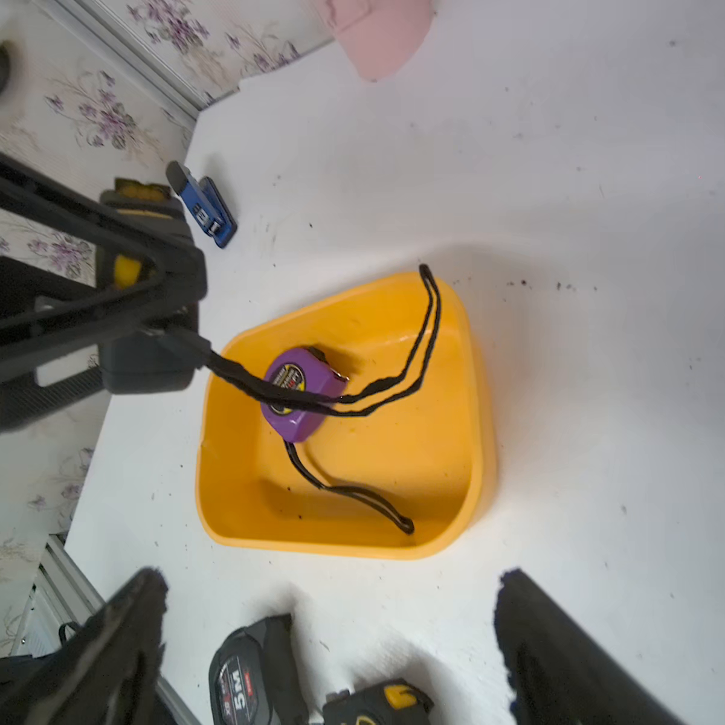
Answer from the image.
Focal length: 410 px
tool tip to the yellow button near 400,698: 0.195 m
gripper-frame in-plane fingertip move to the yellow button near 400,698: right 0.044 m, then down 0.178 m
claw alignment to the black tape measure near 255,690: left 0.048 m, then down 0.233 m
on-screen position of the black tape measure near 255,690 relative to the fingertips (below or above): below
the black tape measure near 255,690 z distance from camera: 0.285 m
